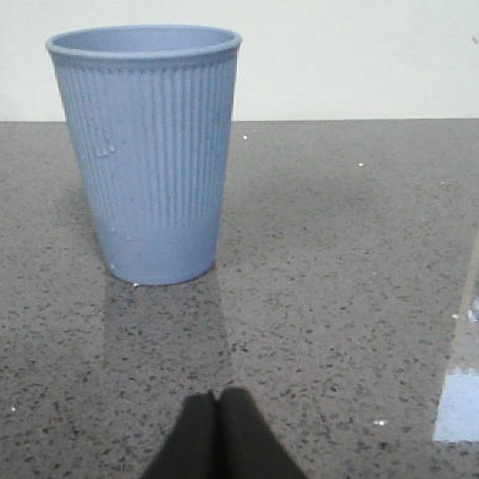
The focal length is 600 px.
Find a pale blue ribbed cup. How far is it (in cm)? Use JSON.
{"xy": [147, 153], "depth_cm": 24.2}
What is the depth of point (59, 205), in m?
0.378
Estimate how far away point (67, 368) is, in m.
0.232
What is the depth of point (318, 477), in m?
0.184
